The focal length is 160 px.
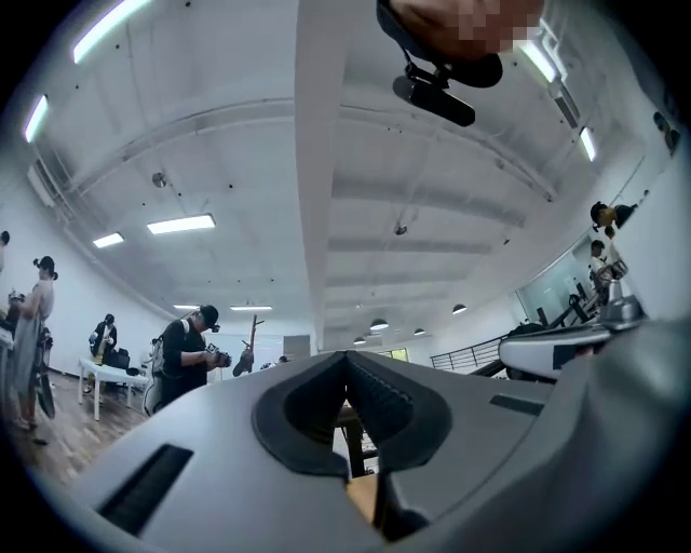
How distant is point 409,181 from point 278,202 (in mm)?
2254

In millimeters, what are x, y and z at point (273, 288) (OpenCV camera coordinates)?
(-2243, 475, 4934)

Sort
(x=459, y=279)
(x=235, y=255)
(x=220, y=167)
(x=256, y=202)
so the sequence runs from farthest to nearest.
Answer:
(x=459, y=279)
(x=235, y=255)
(x=256, y=202)
(x=220, y=167)

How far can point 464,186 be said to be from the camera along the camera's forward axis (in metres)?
2.458

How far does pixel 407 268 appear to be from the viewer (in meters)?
4.757

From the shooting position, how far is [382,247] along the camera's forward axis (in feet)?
12.803

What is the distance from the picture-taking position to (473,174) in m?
2.213

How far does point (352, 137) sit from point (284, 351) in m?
5.662

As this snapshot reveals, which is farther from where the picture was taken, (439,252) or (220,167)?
(439,252)

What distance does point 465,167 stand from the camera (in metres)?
2.114

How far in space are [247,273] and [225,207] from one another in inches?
83.95

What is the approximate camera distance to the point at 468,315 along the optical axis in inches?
232.86

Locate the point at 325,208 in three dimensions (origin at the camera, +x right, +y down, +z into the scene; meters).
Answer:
(-0.128, -0.446, 1.068)

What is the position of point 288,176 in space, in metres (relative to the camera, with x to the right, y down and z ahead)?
(-0.836, -1.472, 2.180)

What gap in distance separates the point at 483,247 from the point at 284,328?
7124 mm

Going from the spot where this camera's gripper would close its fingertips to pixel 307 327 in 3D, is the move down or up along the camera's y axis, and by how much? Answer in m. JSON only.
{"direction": "down", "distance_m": 1.828}

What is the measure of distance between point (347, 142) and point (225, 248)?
3292mm

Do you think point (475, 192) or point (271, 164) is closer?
point (271, 164)

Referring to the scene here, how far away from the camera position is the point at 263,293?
16.709ft

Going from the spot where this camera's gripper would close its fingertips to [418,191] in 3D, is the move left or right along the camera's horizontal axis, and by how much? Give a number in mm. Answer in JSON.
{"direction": "right", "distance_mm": 1309}

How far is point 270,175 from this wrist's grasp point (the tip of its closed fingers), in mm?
2751

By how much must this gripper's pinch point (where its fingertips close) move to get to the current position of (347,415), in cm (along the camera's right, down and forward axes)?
(0.4, 57.1, 47.7)

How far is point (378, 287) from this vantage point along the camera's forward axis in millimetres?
5386

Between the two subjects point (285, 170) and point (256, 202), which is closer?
point (285, 170)

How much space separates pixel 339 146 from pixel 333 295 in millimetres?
4355

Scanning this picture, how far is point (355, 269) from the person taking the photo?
4523 mm

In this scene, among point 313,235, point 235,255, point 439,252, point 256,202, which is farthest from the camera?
point 439,252
